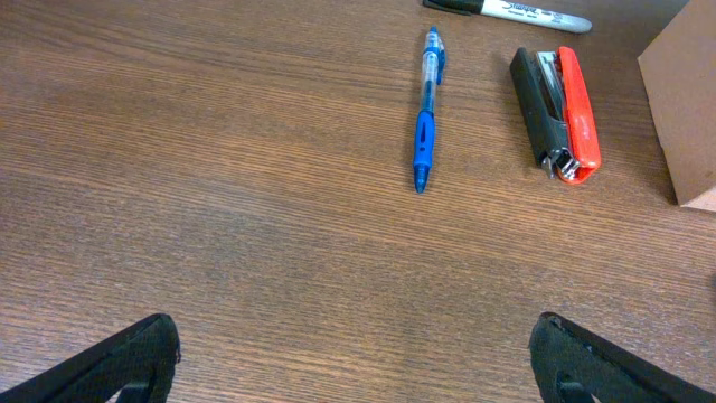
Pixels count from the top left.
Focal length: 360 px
Prompt: How far is the blue pen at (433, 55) beyond where the jaws currently end, along the gripper axis?
Response: 20.5 cm.

Prompt: In the wrist-mounted camera's frame, is an up or a down shift needed to point at the blue pen?
Response: Up.

Prompt: In the left-right direction, how far is the blue pen from the fingers?
Response: Right by 5.3 cm.

